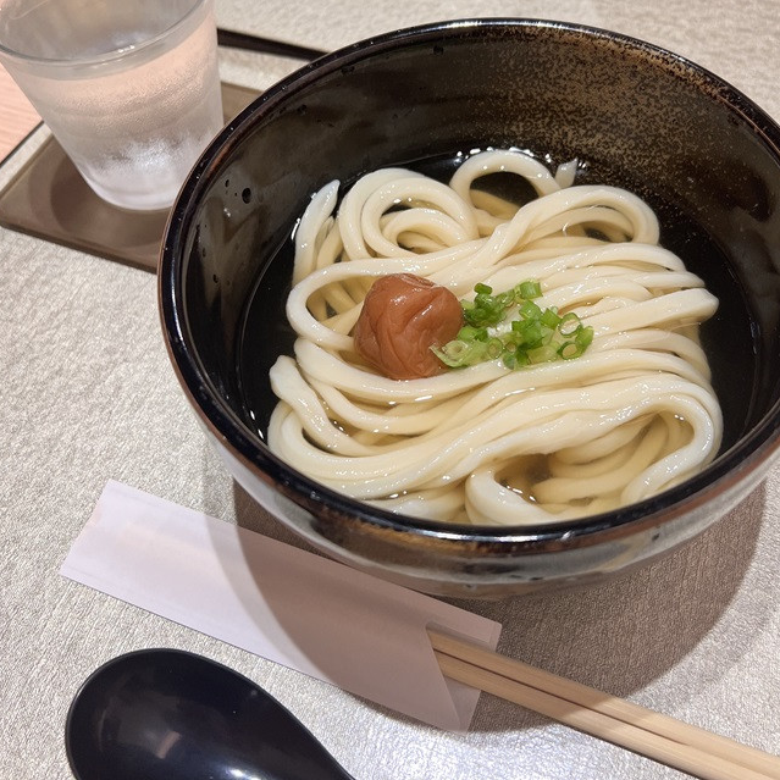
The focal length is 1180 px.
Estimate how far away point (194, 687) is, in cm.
28.7
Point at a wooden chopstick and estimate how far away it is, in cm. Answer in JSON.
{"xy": [642, 729], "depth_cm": 28.3}
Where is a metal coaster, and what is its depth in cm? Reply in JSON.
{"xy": [84, 209], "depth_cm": 40.1}
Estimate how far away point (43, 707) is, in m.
0.294
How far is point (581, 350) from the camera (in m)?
0.328
